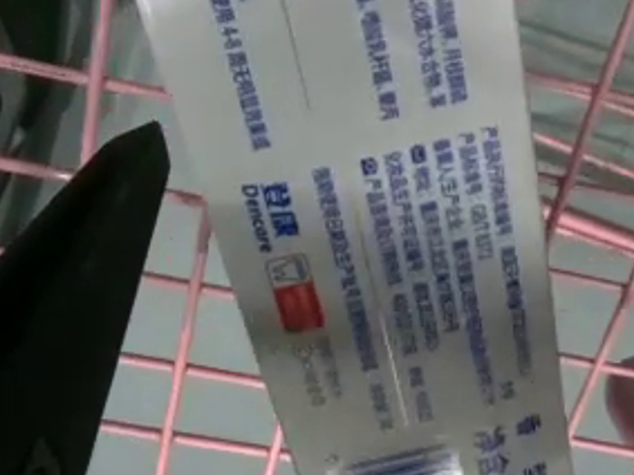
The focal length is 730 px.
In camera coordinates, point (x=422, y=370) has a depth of 10.6 centimetres.
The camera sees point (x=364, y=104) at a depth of 8.7 centimetres.
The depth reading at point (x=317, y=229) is 9.5 centimetres.
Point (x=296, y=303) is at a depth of 10.0 centimetres.
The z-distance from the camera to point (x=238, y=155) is 9.0 centimetres.
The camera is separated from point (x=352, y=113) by 8.8 centimetres.
